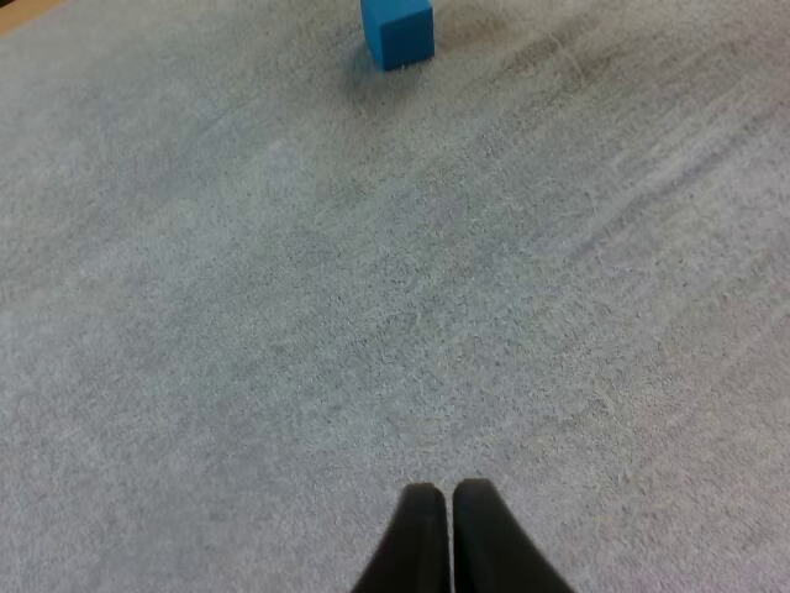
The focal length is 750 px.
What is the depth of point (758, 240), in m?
0.433
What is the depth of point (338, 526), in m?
0.364
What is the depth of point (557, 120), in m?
0.492
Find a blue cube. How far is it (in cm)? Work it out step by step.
Pixel: (398, 32)
Opposite edges: (364, 36), (433, 33)
Apparent size = √((433 - 364)² + (36 - 33)²) = 69 px
Physical size ≈ 4.9 cm
Depth = focal length · physical size / apparent size = 750 · 4.9 / 69 = 53.3 cm
